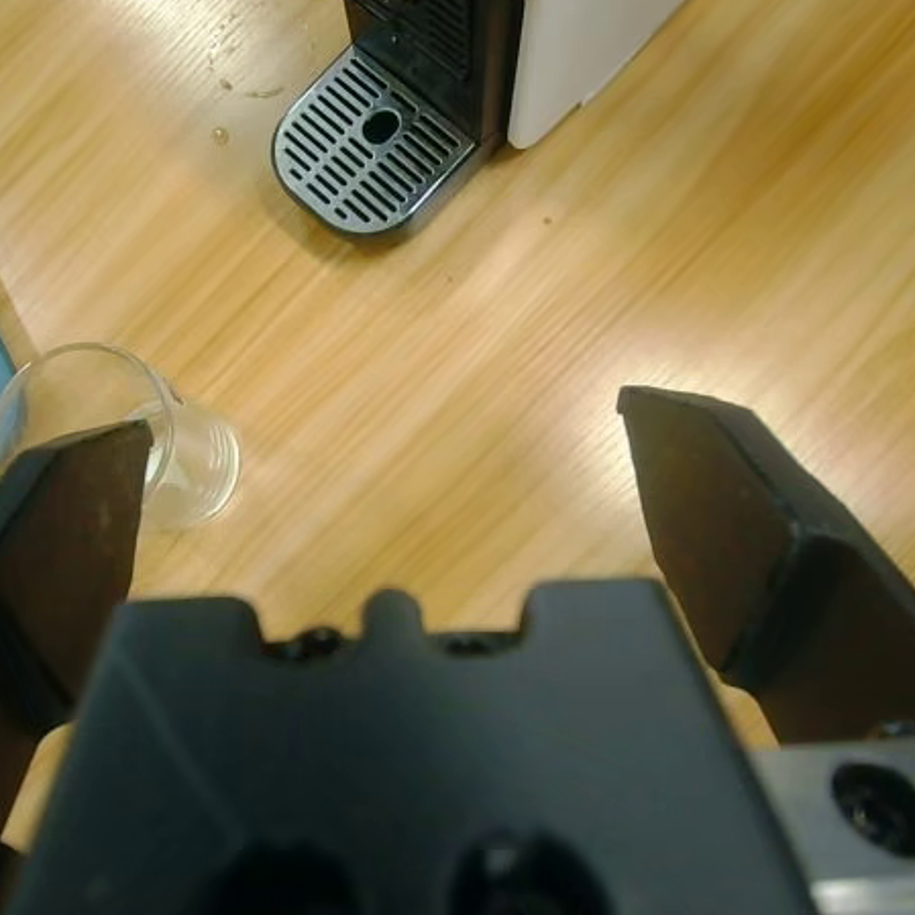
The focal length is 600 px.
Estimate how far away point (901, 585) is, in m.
0.067
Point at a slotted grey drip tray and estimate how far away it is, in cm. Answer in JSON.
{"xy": [365, 155], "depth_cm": 29.0}
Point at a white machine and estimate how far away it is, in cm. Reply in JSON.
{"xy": [483, 37], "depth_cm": 22.4}
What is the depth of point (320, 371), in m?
0.305
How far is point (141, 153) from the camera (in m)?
0.329
